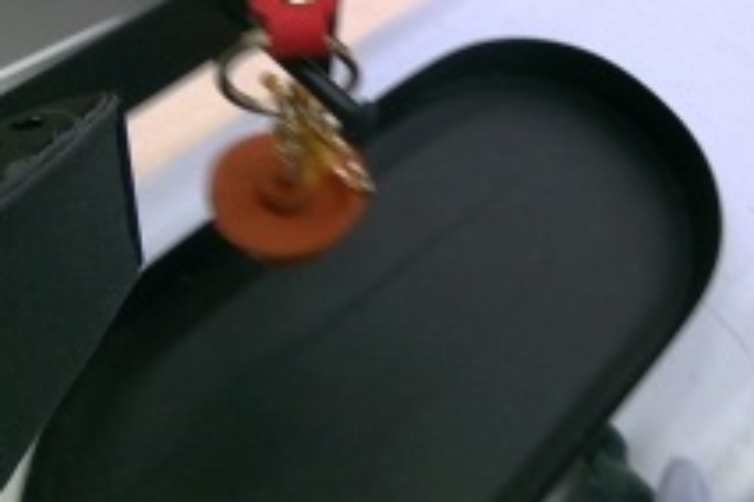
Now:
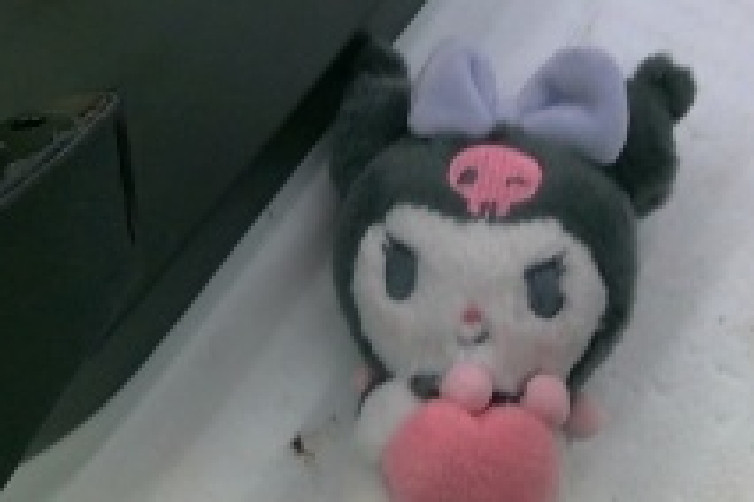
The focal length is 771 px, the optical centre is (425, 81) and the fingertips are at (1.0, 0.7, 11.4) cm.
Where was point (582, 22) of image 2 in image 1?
[743, 427]
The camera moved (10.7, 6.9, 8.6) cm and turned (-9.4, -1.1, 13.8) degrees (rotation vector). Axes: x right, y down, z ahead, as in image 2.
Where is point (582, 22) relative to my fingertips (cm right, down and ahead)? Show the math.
In image 1: (743, 427)
Lens distortion: small
Corrected for the turn = (743, 427) rotated by (9.4, 1.1, -13.8) degrees = (800, 206)
Parallax in x = 800 − 582 = 218 px
Pixels from centre = 800 − 425 = 375 px
Depth = (focal length × move right − pixels from centre × move ahead) / parallax = (771 × 10.7 − 375 × 8.6) / 218 = (8249.7 − 3225) / 218 = 5024.7 / 218 = 23.0 cm
Right of the camera = (x − centre x) × depth / focal length = (582 − 425) × 23.0 / 771 = 4.7 cm
Down from the camera = (y − centre y) × depth / focal length = (22 − 81) × 23.0 / 771 = -1.8 cm
From the fingertips = (right, down, depth) − fingertips = (4.7, -1.8, 23.0) − (1.0, 0.7, 11.4) = (3.7, -2.5, 11.6) cm
Would closing now pinch that exact spot? no
